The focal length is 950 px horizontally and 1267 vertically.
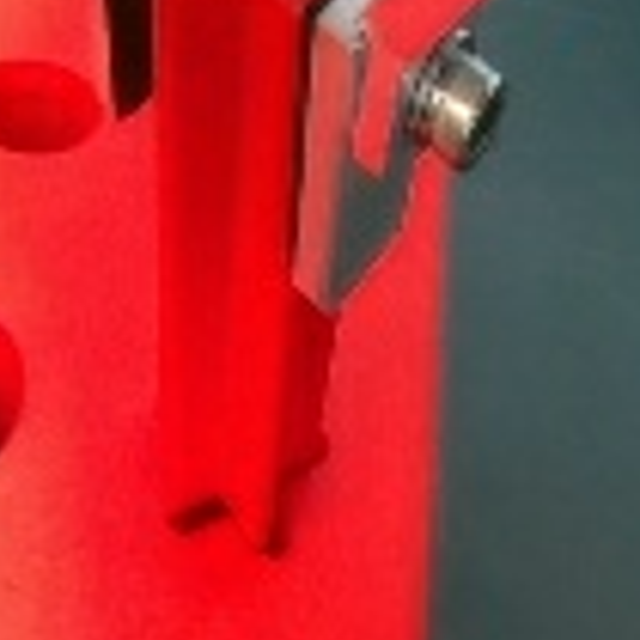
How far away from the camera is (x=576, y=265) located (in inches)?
12.28

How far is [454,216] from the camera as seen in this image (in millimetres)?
314

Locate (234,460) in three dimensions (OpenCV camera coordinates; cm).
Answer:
(-1.6, 2.0, 17.8)

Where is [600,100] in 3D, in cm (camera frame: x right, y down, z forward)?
(9.6, -5.7, 34.7)

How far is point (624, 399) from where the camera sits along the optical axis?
292 millimetres

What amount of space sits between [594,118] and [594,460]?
4.09 inches

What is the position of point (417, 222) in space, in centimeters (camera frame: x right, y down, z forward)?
(2.4, -1.8, 24.4)

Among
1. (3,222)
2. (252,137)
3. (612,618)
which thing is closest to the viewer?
(252,137)

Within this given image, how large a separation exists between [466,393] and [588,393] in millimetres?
36

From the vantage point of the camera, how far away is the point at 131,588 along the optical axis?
189 millimetres

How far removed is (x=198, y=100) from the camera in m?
0.128

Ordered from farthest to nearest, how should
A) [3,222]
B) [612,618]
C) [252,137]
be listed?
[612,618], [3,222], [252,137]

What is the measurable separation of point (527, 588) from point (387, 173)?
16.6cm

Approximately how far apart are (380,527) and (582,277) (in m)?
0.133

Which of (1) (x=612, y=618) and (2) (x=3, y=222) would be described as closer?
(2) (x=3, y=222)

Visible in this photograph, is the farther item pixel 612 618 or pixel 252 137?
pixel 612 618

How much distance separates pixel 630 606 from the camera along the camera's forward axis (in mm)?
262

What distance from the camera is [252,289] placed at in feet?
0.488

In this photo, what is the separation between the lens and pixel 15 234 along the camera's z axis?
224 millimetres

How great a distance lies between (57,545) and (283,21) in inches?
4.23

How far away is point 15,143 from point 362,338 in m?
0.111

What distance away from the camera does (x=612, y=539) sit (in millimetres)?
270
